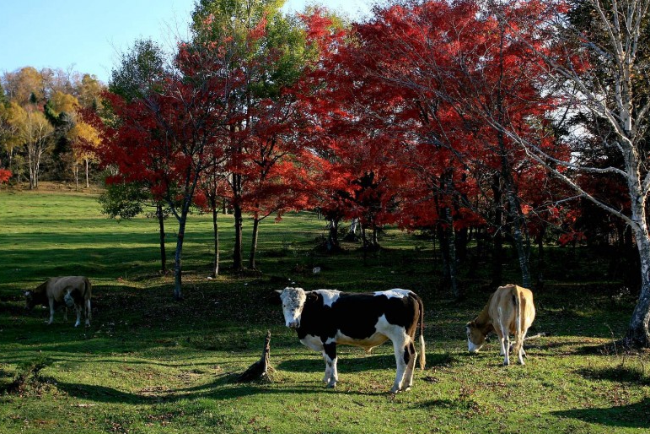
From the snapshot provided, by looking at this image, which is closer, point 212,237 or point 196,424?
point 196,424

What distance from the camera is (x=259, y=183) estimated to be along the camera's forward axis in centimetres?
2980

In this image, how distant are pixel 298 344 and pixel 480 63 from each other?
1175 centimetres

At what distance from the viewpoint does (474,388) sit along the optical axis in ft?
40.7

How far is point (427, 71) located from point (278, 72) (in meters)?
13.9

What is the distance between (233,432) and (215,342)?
1006 centimetres

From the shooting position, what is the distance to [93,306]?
24.8 meters

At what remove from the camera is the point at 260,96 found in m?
32.4

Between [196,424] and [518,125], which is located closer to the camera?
[196,424]

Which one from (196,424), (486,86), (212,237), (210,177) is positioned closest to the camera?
(196,424)

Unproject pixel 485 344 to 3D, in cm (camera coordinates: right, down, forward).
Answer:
(458, 365, 1703)

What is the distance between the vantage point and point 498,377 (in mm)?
13270

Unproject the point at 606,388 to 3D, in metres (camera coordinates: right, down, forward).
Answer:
(5.84, 3.56, 12.32)

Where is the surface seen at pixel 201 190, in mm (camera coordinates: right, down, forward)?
(-6567, -1408, 31794)

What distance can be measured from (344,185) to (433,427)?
2131 cm

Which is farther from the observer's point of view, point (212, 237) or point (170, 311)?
point (212, 237)

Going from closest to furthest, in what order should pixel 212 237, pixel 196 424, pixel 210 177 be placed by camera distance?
1. pixel 196 424
2. pixel 210 177
3. pixel 212 237

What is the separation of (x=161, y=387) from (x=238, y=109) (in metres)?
17.5

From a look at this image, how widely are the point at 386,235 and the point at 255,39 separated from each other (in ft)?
89.3

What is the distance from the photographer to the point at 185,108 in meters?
25.7

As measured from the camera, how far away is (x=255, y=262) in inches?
1479

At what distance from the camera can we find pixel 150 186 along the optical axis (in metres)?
30.1

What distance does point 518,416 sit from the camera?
10.6 meters
